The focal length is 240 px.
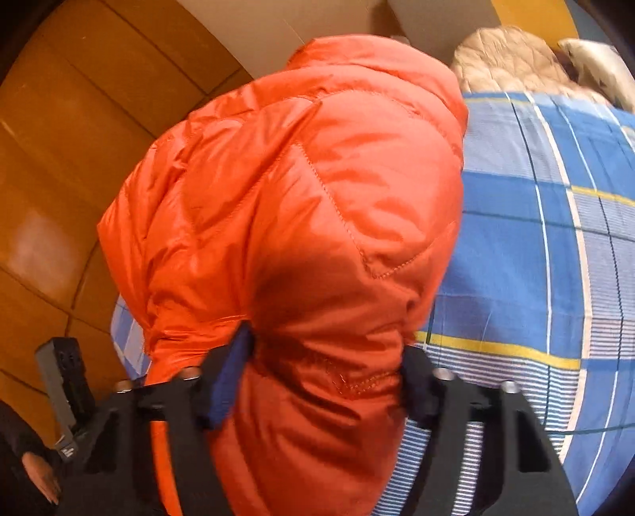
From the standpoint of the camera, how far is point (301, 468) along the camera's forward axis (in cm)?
6.3

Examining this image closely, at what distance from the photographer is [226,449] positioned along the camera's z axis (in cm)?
6.4

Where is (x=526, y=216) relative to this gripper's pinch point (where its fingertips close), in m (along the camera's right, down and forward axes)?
(0.169, -0.076, 0.014)

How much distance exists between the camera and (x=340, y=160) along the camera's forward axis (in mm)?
78

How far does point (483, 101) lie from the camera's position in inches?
8.69

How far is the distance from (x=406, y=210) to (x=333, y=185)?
25 mm

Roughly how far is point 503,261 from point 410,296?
12.6 cm

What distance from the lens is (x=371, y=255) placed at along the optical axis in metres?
0.070

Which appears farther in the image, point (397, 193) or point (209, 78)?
point (209, 78)

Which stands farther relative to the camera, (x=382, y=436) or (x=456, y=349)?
(x=456, y=349)

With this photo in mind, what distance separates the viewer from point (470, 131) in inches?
8.29

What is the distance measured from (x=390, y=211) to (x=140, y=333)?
541 millimetres

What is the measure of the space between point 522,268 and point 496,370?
0.248 feet

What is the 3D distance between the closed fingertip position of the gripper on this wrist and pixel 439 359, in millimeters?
84

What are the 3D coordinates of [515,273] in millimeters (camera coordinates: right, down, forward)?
(142, 6, 133)

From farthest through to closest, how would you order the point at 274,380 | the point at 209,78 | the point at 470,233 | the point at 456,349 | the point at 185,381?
the point at 209,78, the point at 470,233, the point at 456,349, the point at 274,380, the point at 185,381

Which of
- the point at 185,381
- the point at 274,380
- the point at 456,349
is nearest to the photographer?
the point at 185,381

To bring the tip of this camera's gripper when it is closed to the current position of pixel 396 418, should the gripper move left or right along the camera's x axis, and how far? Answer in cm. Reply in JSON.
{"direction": "right", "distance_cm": 2.8}

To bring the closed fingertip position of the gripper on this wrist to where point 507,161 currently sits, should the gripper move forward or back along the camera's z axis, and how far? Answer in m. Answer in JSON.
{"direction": "forward", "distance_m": 0.042}

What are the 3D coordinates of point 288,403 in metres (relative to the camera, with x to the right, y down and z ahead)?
(-0.010, 0.048, 0.076)

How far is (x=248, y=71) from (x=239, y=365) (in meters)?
1.623

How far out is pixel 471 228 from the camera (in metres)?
0.168

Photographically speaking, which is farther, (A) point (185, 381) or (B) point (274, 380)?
(B) point (274, 380)

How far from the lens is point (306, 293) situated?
0.075m

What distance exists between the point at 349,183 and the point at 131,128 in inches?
42.89

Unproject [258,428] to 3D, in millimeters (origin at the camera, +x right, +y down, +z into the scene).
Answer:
(-21, 58, 72)

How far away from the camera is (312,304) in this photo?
0.074m
